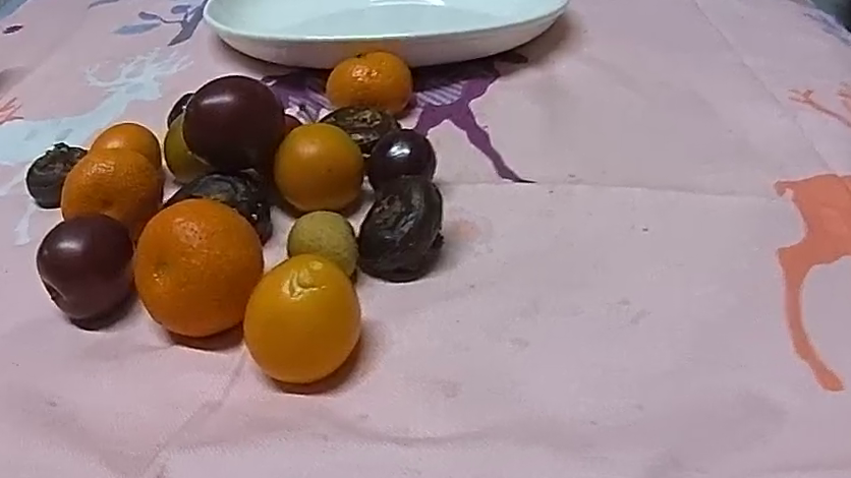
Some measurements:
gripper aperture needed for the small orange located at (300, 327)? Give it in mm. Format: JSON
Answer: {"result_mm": 36}
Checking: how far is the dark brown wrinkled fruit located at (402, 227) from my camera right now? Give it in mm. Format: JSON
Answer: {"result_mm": 214}
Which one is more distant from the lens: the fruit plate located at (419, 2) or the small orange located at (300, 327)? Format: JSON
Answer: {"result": "fruit plate"}
